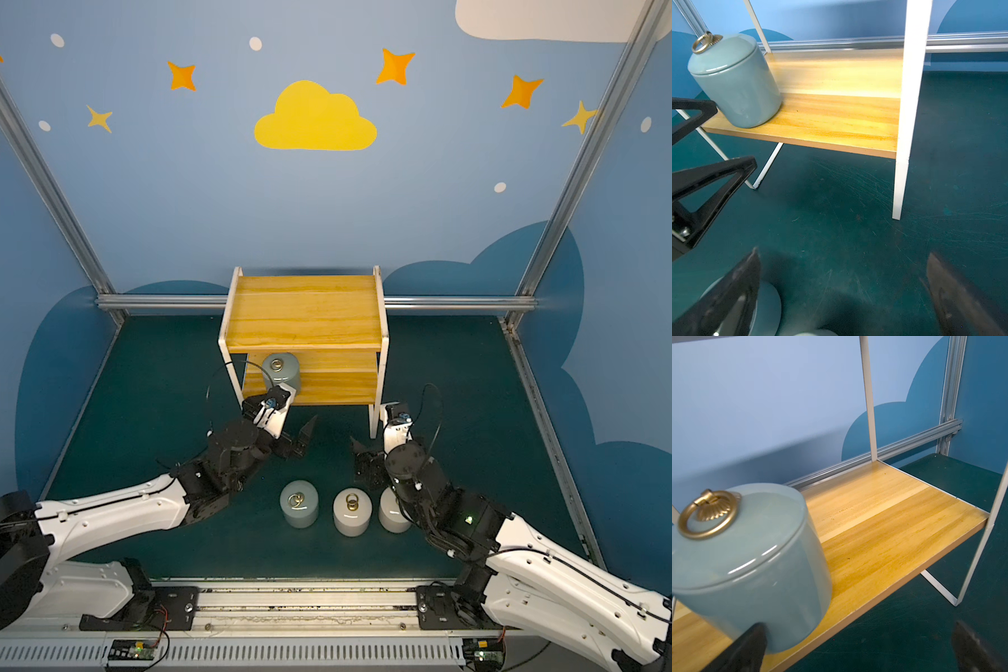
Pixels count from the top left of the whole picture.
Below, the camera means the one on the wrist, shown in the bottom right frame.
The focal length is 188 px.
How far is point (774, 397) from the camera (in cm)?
40.4
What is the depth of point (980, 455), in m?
0.60
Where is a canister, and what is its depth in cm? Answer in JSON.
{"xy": [744, 560], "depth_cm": 7.3}
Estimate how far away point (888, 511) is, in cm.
20.9
